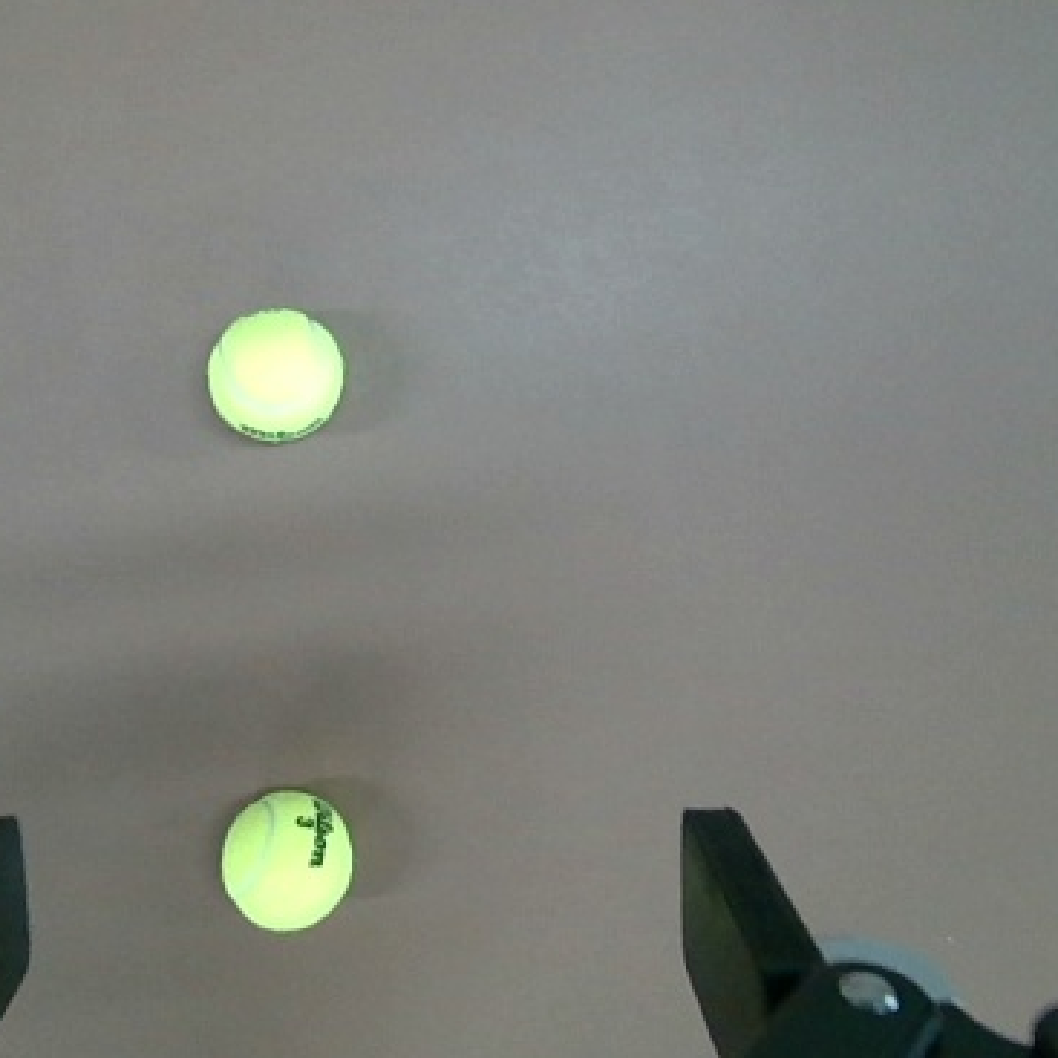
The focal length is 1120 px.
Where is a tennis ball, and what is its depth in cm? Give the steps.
Pixel: (289, 840)
Edges: (286, 791), (286, 929)
Apparent size = 929 - 791 = 138 px
Real size: about 6.6 cm
Depth = focal length * real size / apparent size = 1120 * 6.6 / 138 = 53.6 cm
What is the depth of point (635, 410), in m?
0.60
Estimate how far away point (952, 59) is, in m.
0.59
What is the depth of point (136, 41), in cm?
59.2
